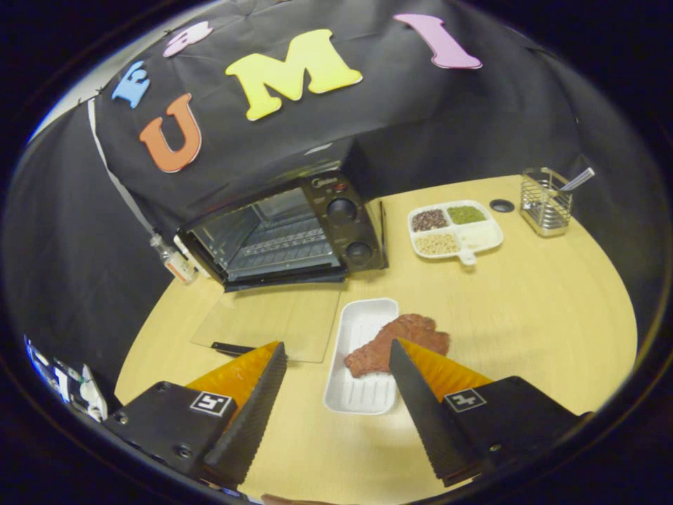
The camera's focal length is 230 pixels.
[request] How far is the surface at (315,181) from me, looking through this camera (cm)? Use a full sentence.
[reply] The picture puts the surface at (315,181) at a depth of 25.0 centimeters.
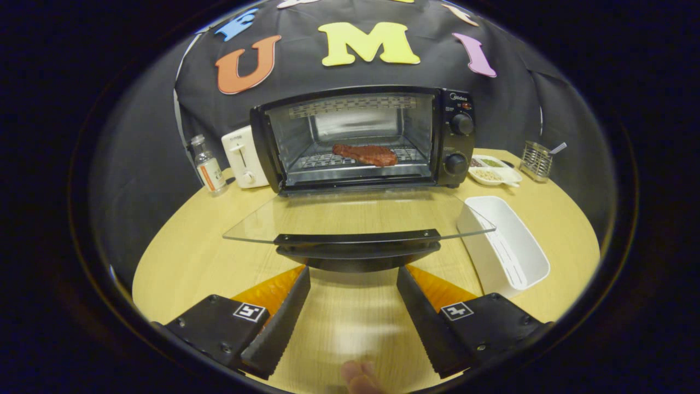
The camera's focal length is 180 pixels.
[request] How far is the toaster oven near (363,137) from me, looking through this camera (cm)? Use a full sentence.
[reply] The picture puts the toaster oven near (363,137) at a depth of 43.6 centimeters.
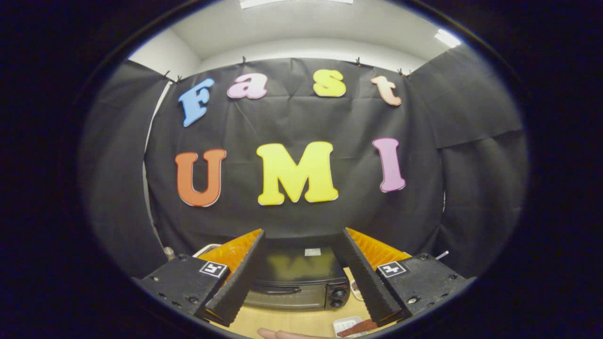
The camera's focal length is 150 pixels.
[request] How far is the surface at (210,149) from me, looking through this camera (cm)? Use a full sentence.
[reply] The picture puts the surface at (210,149) at a depth of 63.2 centimeters.
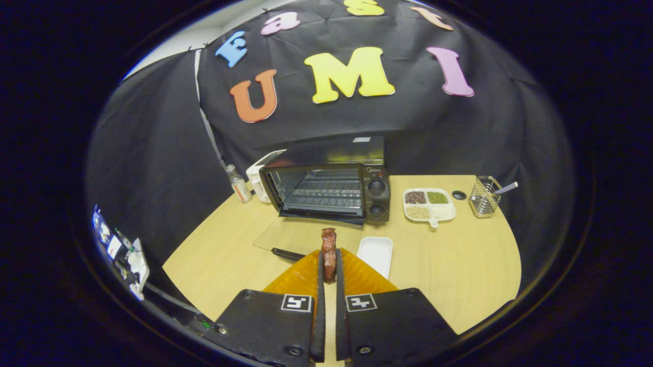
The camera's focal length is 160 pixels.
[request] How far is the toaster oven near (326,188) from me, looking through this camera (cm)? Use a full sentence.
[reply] The picture puts the toaster oven near (326,188) at a depth of 54.5 centimeters.
